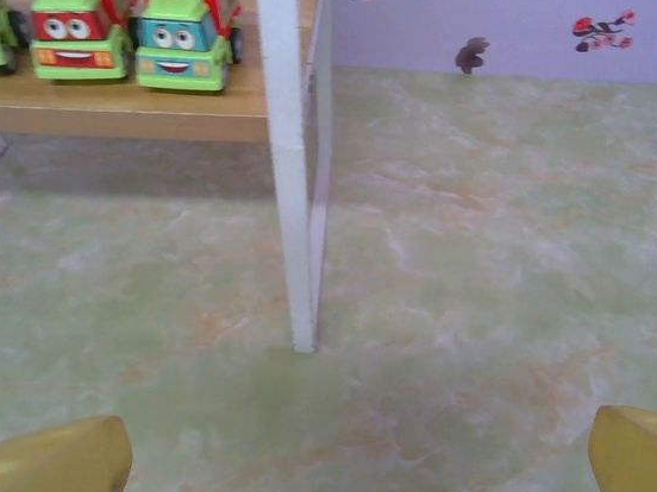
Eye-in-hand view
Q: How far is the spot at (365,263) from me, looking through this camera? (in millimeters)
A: 332 mm
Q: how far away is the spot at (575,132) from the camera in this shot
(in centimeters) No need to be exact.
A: 45 cm
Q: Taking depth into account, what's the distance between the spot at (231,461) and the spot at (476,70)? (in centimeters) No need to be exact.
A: 48 cm
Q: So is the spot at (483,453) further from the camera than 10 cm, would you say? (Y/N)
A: Y
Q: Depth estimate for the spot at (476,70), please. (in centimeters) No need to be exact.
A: 53 cm
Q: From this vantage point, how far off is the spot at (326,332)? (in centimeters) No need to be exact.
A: 29 cm
